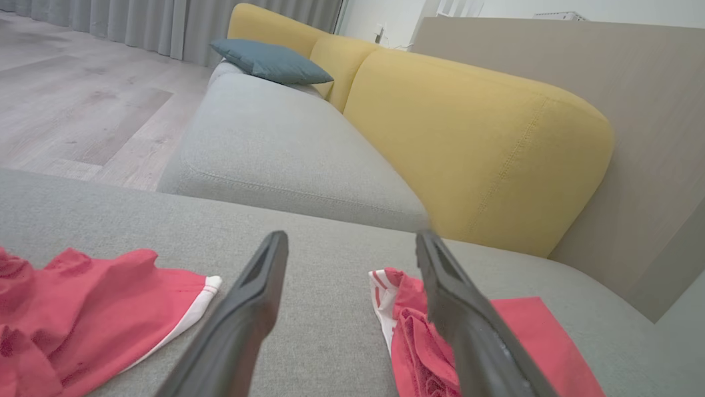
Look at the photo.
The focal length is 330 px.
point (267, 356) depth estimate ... 22.9cm
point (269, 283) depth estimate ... 8.2cm
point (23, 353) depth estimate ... 14.9cm
